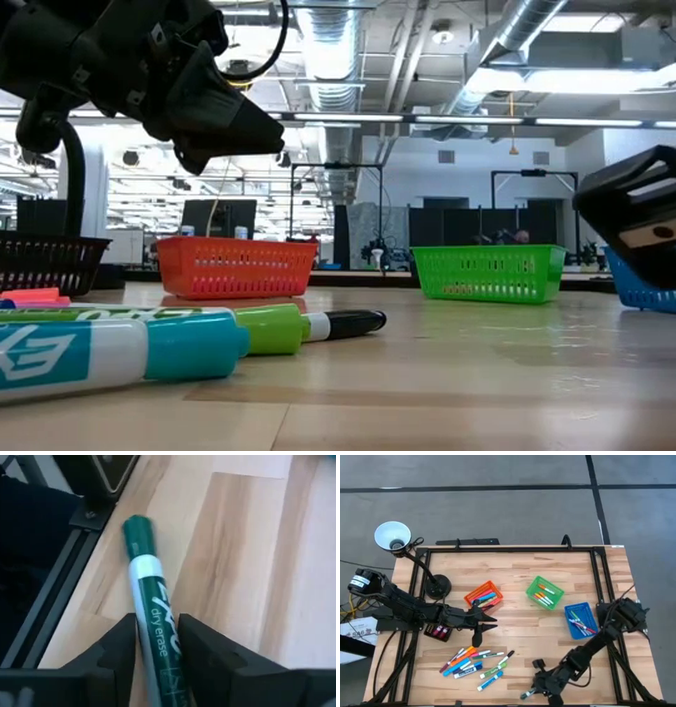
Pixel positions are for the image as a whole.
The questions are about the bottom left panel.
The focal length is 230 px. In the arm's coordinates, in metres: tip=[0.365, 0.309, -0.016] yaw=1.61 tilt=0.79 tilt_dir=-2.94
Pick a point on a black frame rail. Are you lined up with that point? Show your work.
Black frame rail: pixel (63, 560)
Where the gripper would land if it went straight down: (158, 620)
Gap right in the picture: about -0.050 m
Gap up in the picture: about 0.034 m
Picture right, in the arm's axes = (cos(yaw), sin(yaw)) = (cos(1.61), sin(1.61)) = (-0.039, 0.999)
Picture up, in the arm's axes = (-sin(yaw), cos(yaw)) = (-0.999, -0.039)
Move = gap right * picture right + gap up * picture up = -0.050 * (-0.039, 0.999) + 0.034 * (-0.999, -0.039) = (-0.032, -0.051) m
Target = tip + move = (0.365, 0.309) + (-0.032, -0.051) = (0.333, 0.258) m
Distance to move = sqrt((-0.032)^2 + (-0.051)^2) = 0.060 m
Lined up (within 0.02 m)? 0.060 >= 0.02, so no
